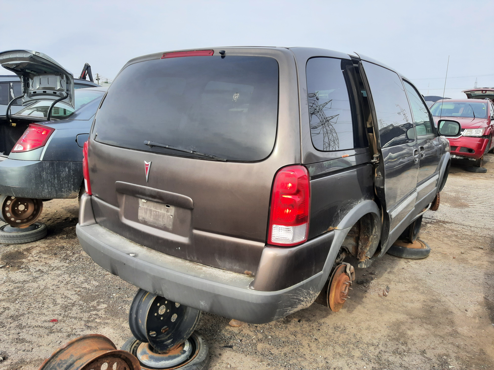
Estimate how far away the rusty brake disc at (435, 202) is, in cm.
462.0
